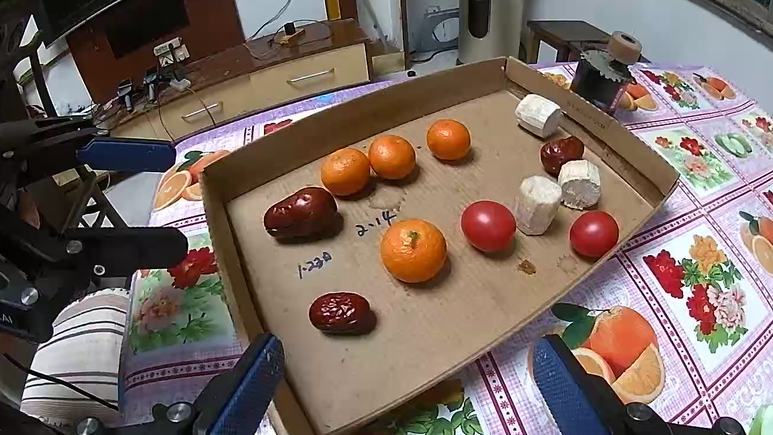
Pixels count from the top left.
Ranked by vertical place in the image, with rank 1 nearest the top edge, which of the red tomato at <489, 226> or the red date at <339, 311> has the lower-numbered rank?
the red tomato
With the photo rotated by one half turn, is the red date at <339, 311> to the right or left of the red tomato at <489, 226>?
right
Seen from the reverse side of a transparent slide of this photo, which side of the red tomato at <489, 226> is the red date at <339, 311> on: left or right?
right
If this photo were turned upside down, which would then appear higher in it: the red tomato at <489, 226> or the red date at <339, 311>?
the red date
